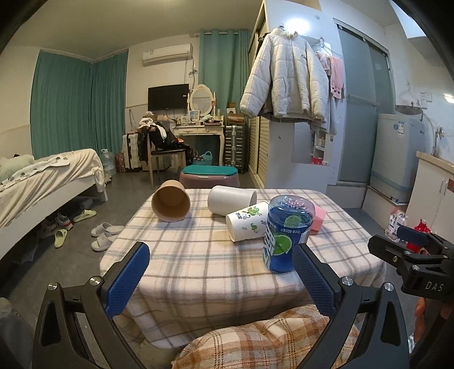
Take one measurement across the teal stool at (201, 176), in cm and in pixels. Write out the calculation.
Actual span ≈ 31.4 cm
Endpoints: (179, 176), (238, 176)
Span in pixels = 238 - 179 = 59 px
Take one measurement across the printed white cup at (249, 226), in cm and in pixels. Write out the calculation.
Actual span ≈ 5.9 cm
Endpoints: (245, 207), (253, 238)
Span in pixels = sqrt((253 - 245)^2 + (238 - 207)^2) = 32 px
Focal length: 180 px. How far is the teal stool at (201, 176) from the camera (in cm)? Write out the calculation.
Depth = focal length * actual span / span in pixels = 180 * 31.4 / 59 = 95.8 cm
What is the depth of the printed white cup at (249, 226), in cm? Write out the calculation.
Depth = focal length * actual span / span in pixels = 180 * 5.9 / 32 = 33.2 cm
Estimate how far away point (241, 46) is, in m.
2.121
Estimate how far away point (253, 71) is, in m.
0.927
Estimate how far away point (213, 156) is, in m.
2.666
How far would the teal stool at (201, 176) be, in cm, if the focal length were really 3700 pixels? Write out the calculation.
Depth = focal length * actual span / span in pixels = 3700 * 31.4 / 59 = 1969.2 cm
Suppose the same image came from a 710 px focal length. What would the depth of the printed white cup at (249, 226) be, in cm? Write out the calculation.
Depth = focal length * actual span / span in pixels = 710 * 5.9 / 32 = 130.9 cm
